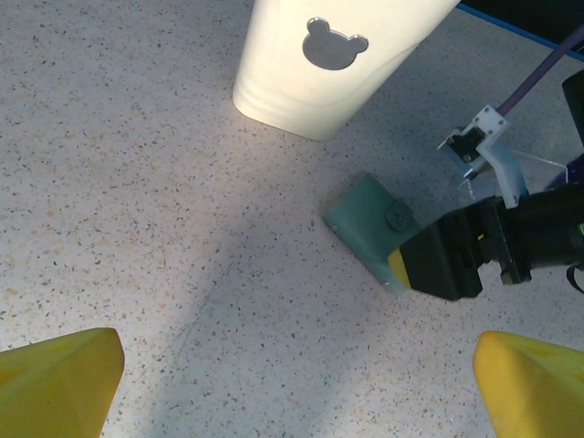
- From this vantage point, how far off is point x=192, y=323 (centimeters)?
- The camera is 27.9 cm from point x=192, y=323.
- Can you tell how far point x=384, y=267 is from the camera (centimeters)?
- I'd estimate 33.4 cm.
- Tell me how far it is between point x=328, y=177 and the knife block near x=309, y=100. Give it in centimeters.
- It comes to 8.3 cm.
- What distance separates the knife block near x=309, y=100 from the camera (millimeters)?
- Estimated at 318 mm.
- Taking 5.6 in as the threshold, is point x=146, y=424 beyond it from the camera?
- Yes.
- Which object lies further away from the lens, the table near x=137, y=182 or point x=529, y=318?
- That's point x=529, y=318.
